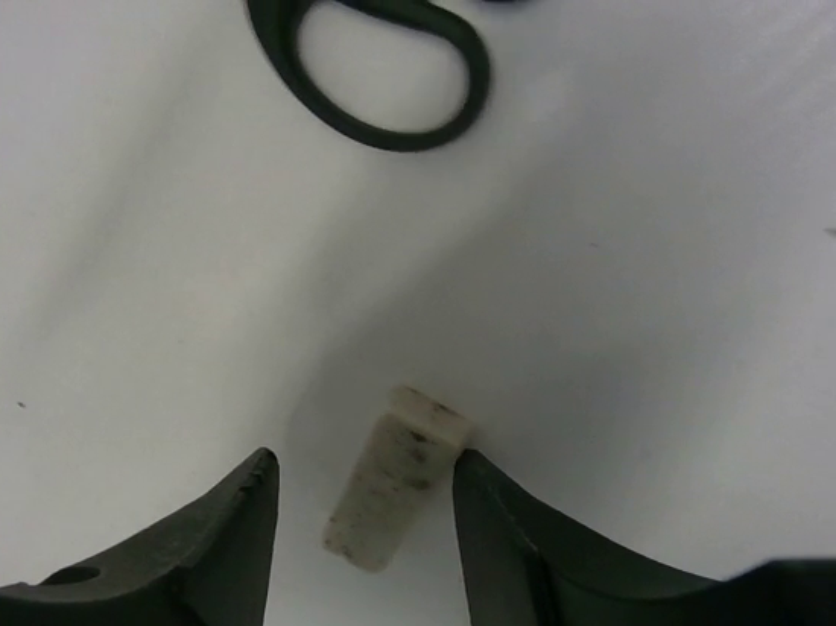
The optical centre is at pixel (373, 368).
To reach the scissors, what x, y, z offset in cm should be added to the fingertip position? Axes are the camera's: x right, y down, z forward.
(-1.5, -8.7, -3.6)
Determine where the white eraser lies with respect to the gripper's fingertips, reporting x, y, z in cm with camera axes x right, y down, z forward.
(1.2, -0.7, -1.2)
